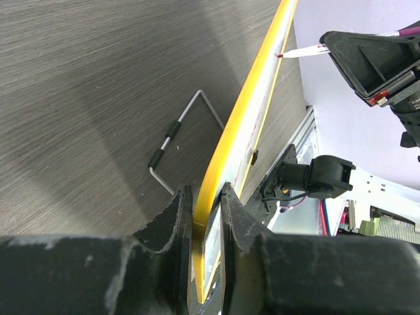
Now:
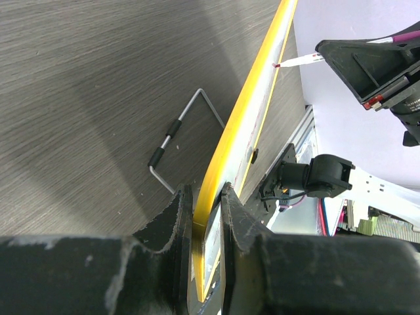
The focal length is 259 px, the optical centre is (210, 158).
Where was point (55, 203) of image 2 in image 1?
[56, 203]
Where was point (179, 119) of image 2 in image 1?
[179, 121]
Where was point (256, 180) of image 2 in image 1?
[256, 181]
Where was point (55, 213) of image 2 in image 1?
[56, 213]
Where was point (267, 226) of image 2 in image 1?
[268, 226]
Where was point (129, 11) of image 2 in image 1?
[130, 13]
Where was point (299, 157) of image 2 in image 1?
[300, 157]
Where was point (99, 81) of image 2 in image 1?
[100, 82]
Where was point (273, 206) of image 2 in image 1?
[274, 207]
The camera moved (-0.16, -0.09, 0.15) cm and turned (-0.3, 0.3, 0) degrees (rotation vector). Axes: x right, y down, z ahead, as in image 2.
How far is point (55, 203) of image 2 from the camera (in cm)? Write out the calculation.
Match in image 1: (56, 203)
Lens distortion: small
Without the rotation = (56, 203) rotated by (0.3, -0.3, 0) degrees = (54, 202)
Shift in x = 54 - 55 = -1 px, too small to triangulate
Depth ~ 22.7 cm
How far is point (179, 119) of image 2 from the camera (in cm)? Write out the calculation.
Match in image 1: (179, 121)
Lens distortion: small
Without the rotation = (179, 121) rotated by (0.3, -0.3, 0) degrees = (178, 120)
Shift in x = 178 - 179 = -1 px, too small to triangulate
Depth ~ 34.1 cm
